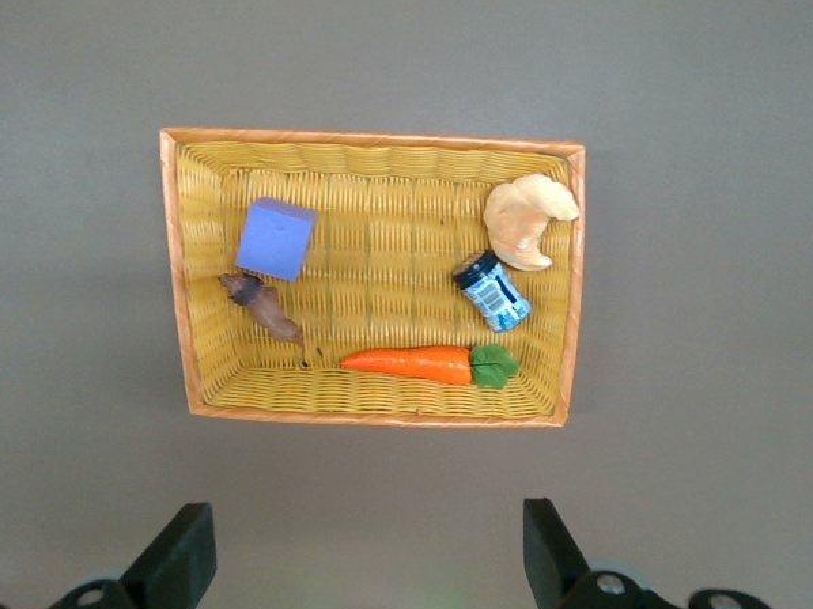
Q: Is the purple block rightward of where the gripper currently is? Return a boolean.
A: False
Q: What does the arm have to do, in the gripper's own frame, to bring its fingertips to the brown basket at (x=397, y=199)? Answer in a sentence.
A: It's 0.7 centimetres right, 13.6 centimetres up and 40.5 centimetres forward.
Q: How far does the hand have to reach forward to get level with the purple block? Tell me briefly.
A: Around 34.1 centimetres forward.
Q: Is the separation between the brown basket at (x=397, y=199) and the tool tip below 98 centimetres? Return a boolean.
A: True
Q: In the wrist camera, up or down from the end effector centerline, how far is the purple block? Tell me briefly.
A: About 10.0 centimetres up.
